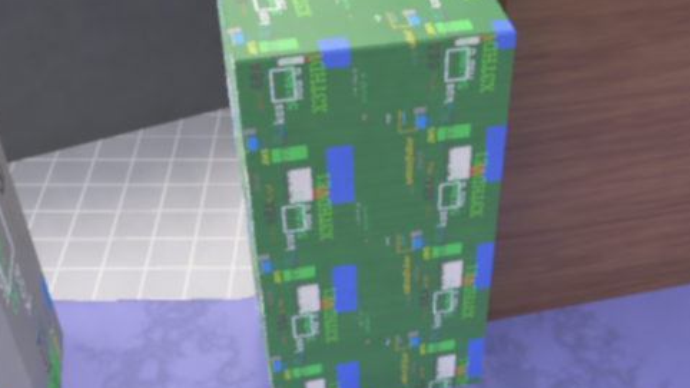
**Is the surface at (x=322, y=358) or is the box seen at (x=367, y=165) the farther one from the camera?**
the surface at (x=322, y=358)

**Tell me how far into the scene the surface at (x=317, y=129) sits, measured from the camera. In centimeters, please.**
around 31.8 cm

**Please report the distance between the lens and the surface at (x=312, y=265). In centimeters, please.**
around 35.7 cm

**Tell me how far into the scene the surface at (x=527, y=42) sits, measured from the camera. In centimeters, please.**
around 35.2 cm

**Estimate the distance from the camera to the surface at (x=593, y=295). In centimeters, please.**
around 45.3 cm

**how far away is the surface at (x=467, y=291) from the camera in this shot
In centimeters, please.**
around 38.2 cm

**In three-dimensional space, how far apart are the box seen at (x=367, y=165) and the surface at (x=312, y=265) in centimeters?**
around 4.7 cm

**how far away is the surface at (x=510, y=292) from the camera in this shot
In centimeters, please.**
around 43.9 cm

